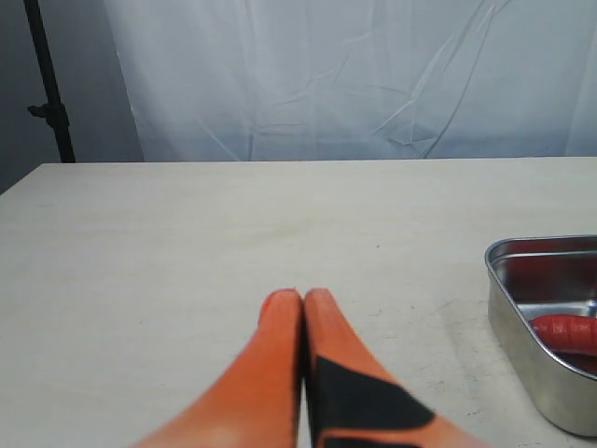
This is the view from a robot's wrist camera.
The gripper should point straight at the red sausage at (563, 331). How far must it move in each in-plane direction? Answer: right 19.7 centimeters, down 13.9 centimeters
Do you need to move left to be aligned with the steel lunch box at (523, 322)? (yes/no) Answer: no
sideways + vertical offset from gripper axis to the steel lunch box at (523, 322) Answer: right 14.2 centimeters, down 10.2 centimeters
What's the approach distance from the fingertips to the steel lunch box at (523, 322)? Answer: around 14.7 centimeters
